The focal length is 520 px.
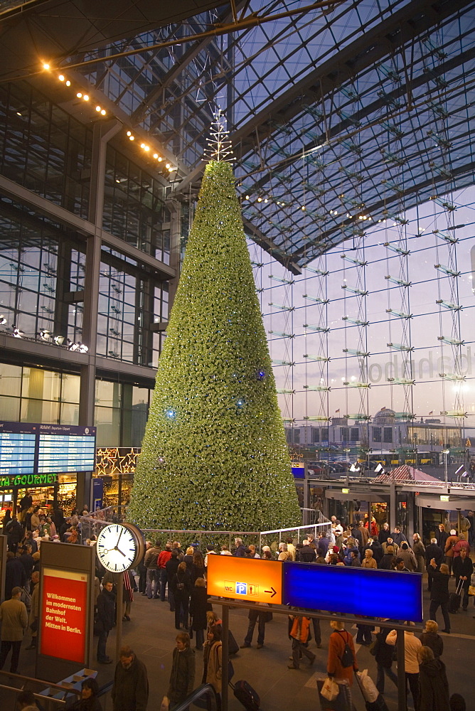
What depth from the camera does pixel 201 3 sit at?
11.8m

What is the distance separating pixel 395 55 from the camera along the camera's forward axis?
1767 centimetres

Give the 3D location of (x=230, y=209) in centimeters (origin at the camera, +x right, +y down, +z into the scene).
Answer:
(-19, -376, 1329)

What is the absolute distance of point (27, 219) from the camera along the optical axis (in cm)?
2053

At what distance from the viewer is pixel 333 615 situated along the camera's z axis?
15.8ft

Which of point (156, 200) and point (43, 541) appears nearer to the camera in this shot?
point (43, 541)

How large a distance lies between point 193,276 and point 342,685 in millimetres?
9598

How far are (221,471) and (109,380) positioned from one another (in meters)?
14.6

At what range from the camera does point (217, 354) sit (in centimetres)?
1226

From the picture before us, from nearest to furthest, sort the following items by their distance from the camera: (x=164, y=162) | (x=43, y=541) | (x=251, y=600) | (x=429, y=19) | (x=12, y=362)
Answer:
1. (x=251, y=600)
2. (x=43, y=541)
3. (x=429, y=19)
4. (x=12, y=362)
5. (x=164, y=162)

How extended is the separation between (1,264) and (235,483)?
13.0m

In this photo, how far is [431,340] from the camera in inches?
875

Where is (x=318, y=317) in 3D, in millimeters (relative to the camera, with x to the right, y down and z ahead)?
(4287, -2021, 27438)

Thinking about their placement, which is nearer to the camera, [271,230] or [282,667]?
[282,667]

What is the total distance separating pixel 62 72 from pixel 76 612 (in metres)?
18.1

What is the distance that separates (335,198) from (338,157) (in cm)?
289

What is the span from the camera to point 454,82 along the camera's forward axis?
63.6 ft

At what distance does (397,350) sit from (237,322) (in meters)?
13.1

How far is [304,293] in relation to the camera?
2827cm

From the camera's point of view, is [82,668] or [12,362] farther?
[12,362]

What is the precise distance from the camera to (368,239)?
1005 inches

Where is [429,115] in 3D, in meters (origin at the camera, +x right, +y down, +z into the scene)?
(7.85, -9.84, 21.17)

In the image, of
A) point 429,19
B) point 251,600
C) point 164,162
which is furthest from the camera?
point 164,162
